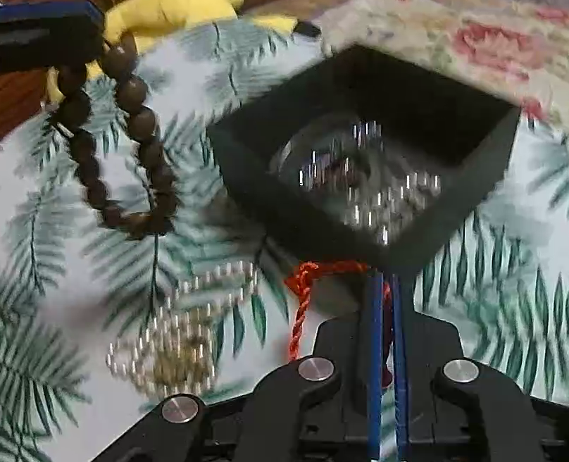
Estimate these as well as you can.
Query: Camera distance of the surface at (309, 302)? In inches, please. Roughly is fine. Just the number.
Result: 8
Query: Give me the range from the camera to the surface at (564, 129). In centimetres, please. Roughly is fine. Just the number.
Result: 68
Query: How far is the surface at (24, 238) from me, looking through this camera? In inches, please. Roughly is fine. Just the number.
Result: 11
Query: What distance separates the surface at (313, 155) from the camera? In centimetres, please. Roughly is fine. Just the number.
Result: 27
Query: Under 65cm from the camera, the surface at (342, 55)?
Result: Yes.
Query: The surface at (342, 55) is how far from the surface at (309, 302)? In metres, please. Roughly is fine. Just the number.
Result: 0.16
